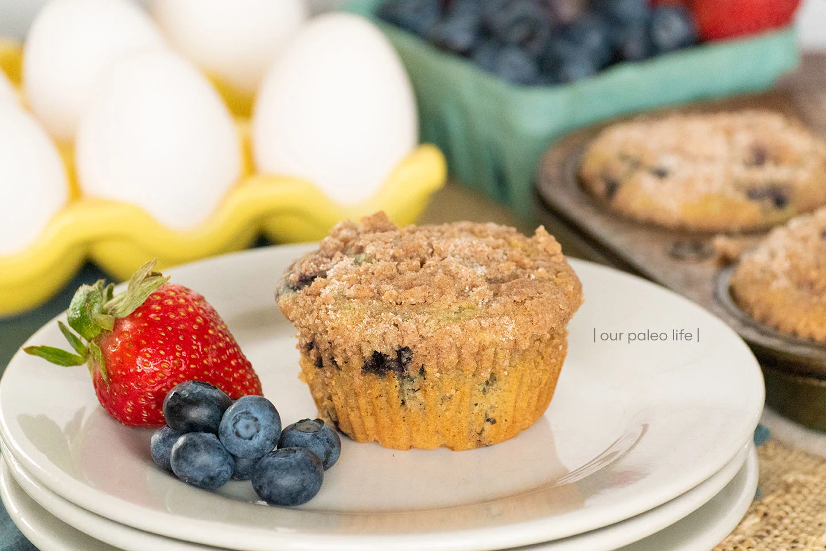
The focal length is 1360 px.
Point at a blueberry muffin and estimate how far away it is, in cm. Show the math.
Location: (430, 329)
Edges: (287, 317), (567, 332)
Size in the image = √((567 − 287)² + (332 − 317)²) = 280 px
Actual size ≈ 6.7 cm
Distance = focal length × actual size ÷ size in the image = 1360 × 6.7 ÷ 280 = 32.5 cm
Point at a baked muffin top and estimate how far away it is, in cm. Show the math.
Location: (430, 287)
Edges: (279, 289), (579, 284)
Size in the image = √((579 − 279)² + (289 − 284)²) = 300 px
Actual size ≈ 7.1 cm
Distance = focal length × actual size ÷ size in the image = 1360 × 7.1 ÷ 300 = 32.2 cm
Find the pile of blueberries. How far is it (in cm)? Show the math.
Location: (243, 445)
Edges: (157, 430), (332, 465)
Size in the image = √((332 − 157)² + (465 − 430)²) = 178 px
Actual size ≈ 3.9 cm
Distance = focal length × actual size ÷ size in the image = 1360 × 3.9 ÷ 178 = 29.8 cm
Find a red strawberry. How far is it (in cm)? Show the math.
Location: (148, 346)
Edges: (26, 348), (251, 366)
Size in the image = √((251 − 26)² + (366 − 348)²) = 226 px
Actual size ≈ 5.3 cm
Distance = focal length × actual size ÷ size in the image = 1360 × 5.3 ÷ 226 = 31.9 cm
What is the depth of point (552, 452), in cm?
32.3
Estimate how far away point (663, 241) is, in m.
0.410
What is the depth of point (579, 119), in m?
0.483
